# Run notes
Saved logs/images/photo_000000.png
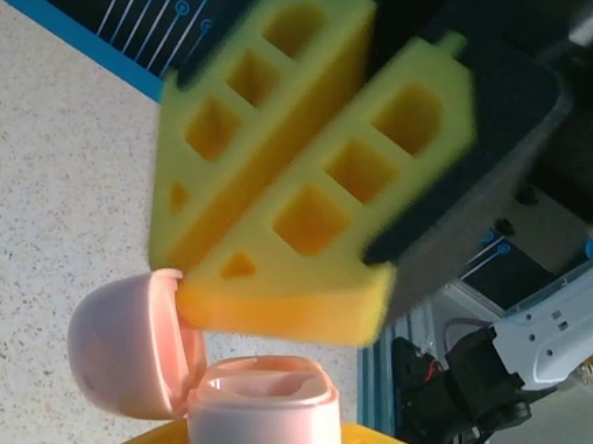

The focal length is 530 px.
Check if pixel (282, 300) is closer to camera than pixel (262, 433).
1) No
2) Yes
1)
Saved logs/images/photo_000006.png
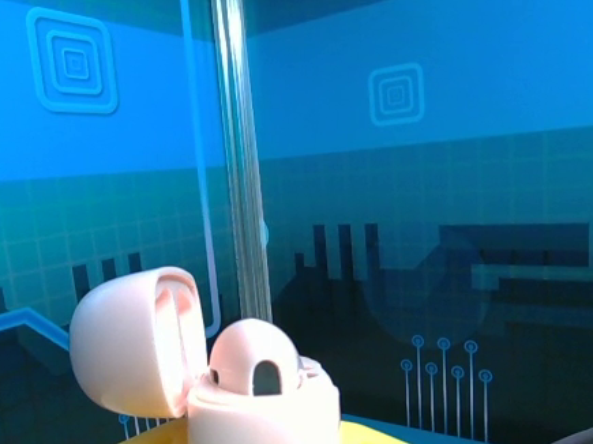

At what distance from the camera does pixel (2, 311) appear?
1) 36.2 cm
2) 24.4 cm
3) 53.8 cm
3)
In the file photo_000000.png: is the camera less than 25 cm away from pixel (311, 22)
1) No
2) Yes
2)
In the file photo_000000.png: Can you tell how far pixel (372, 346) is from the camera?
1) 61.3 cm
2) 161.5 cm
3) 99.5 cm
1)
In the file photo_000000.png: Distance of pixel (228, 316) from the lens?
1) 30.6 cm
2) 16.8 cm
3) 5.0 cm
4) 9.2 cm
4)
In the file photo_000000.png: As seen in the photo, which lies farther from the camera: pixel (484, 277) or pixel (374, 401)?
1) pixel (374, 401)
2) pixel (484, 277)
2)
